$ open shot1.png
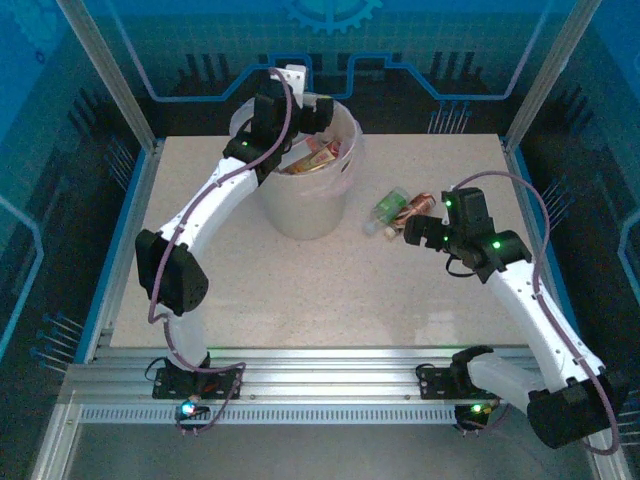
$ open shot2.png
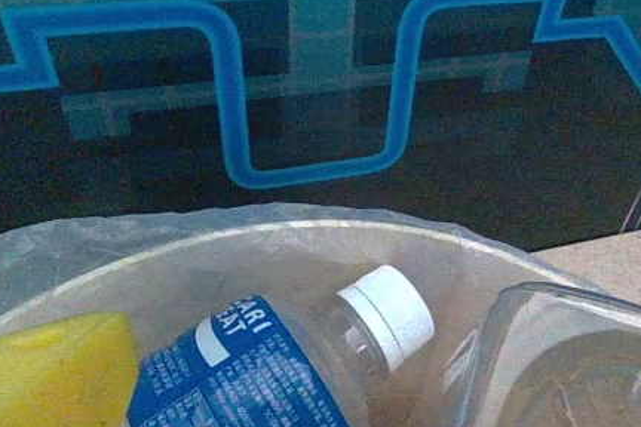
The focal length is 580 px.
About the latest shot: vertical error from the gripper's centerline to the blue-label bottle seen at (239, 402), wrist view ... Down 0.058 metres
